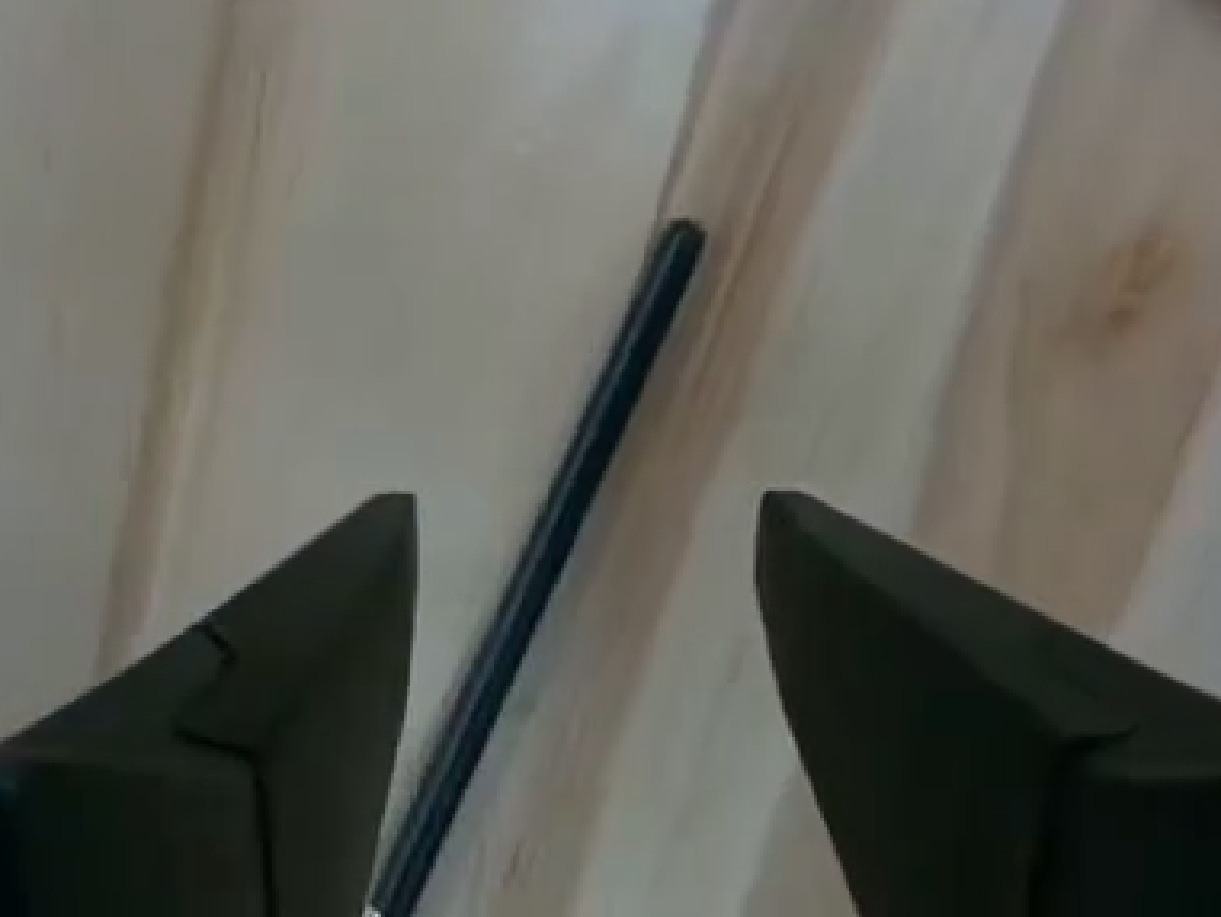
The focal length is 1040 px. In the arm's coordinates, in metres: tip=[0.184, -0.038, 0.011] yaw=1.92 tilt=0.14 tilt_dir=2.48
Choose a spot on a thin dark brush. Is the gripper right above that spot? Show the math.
Thin dark brush: at (572, 517)
Where the gripper would land: (560, 459)
Offset right in the picture ≈ 0.001 m
Offset up in the picture ≈ -0.008 m
Picture right, in the arm's axes = (cos(yaw), sin(yaw)) = (cos(1.92), sin(1.92)) = (-0.342, 0.940)
Picture up, in the arm's axes = (-sin(yaw), cos(yaw)) = (-0.940, -0.342)
Move = offset right × picture right + offset up × picture up = 0.001 × (-0.342, 0.940) + (-0.008) × (-0.940, -0.342) = (0.007, 0.004) m
Target = tip + move = (0.184, -0.038) + (0.007, 0.004) = (0.191, -0.034) m
Length of the move = √(0.007² + 0.004²) = 0.008 m
Lined up (within 0.02 m)? 0.008 < 0.02, so yes
